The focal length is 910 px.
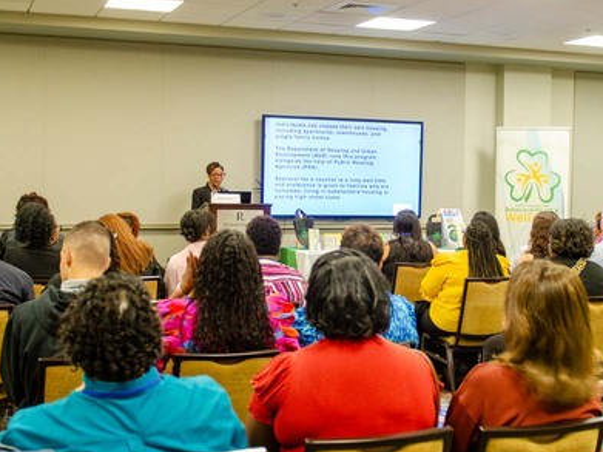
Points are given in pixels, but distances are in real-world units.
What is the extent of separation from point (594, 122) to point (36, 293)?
31.1ft

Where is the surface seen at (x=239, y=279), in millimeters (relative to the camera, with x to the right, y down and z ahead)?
(-218, 191, 3249)

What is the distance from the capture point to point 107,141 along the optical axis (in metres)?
10.1

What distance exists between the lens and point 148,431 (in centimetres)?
205

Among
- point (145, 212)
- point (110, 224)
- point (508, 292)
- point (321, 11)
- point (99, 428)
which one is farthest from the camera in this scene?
point (145, 212)

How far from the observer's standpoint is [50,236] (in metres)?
5.57

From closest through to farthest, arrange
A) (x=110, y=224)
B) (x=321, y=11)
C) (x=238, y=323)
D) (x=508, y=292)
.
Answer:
(x=508, y=292)
(x=238, y=323)
(x=110, y=224)
(x=321, y=11)

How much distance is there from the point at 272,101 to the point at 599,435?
865 cm

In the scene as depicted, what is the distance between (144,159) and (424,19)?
136 inches

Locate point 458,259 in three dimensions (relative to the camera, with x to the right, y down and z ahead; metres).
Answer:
(0.97, 0.21, 5.62)

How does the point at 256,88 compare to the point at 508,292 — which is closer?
the point at 508,292

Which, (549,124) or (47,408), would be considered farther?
(549,124)

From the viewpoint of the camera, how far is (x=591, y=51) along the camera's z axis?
1124cm

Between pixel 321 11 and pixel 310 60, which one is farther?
pixel 310 60

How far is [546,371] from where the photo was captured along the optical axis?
7.93ft

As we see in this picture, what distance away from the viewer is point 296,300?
4343 mm

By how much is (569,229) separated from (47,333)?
3.03m

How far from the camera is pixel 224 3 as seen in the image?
8.36 metres

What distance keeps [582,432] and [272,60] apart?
880 centimetres

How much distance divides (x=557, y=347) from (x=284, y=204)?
8.33 meters

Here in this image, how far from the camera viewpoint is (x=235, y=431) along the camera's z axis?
221cm

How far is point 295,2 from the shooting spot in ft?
26.9

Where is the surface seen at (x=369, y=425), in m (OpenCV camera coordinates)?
(0.17, 0.51, 2.35)
